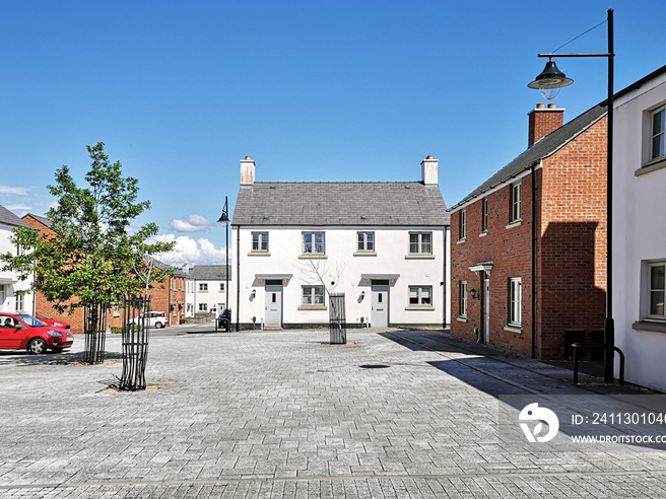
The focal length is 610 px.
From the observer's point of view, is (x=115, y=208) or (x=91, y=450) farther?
(x=115, y=208)

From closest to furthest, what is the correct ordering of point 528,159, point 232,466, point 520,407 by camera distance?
1. point 232,466
2. point 520,407
3. point 528,159

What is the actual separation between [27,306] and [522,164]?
3029 centimetres

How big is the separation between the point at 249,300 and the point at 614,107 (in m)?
26.7

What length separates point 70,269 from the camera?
18745 millimetres

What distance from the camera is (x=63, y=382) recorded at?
14.2 metres

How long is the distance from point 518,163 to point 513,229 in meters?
4.77

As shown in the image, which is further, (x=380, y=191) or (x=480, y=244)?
(x=380, y=191)

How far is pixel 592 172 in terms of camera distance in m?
17.2

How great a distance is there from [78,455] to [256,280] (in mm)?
29636

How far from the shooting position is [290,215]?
125ft

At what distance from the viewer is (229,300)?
40.3 meters

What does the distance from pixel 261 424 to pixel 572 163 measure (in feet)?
40.0

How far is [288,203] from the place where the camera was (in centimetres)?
3907

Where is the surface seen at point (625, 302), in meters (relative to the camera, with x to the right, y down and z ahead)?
(6.16, 1.12, 12.82)

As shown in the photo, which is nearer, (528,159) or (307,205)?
(528,159)

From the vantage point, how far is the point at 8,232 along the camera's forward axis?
3418 centimetres

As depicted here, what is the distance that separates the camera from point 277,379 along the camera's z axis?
1409cm

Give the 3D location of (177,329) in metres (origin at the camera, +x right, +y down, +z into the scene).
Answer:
(-13.90, 7.11, 54.67)

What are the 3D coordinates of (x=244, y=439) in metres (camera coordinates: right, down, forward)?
(-1.19, 2.56, 8.23)

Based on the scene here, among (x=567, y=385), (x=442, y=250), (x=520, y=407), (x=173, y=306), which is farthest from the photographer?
(x=173, y=306)

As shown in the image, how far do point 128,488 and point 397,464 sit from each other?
2.91 meters

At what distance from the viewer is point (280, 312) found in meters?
37.1
